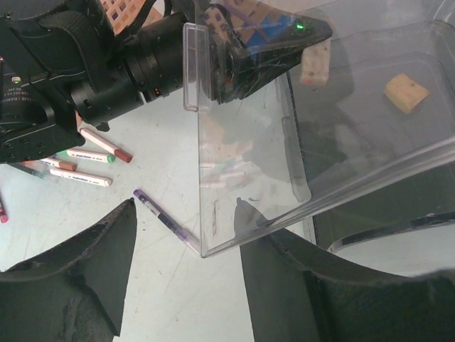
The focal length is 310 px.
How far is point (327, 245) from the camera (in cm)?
36.8
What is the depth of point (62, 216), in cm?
50.0
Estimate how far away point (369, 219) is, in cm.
35.8
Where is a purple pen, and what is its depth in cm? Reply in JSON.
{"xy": [183, 234], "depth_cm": 42.3}
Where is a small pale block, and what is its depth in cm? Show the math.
Pixel: (405, 92)
Opposite edges: (392, 78), (418, 104)
Apparent span = sqrt((418 - 392)**2 + (104 - 78)**2) = 37 px
Real span ~ 3.5 cm
Distance = focal length * real span / apparent span = 310 * 3.5 / 37 = 29.3 cm
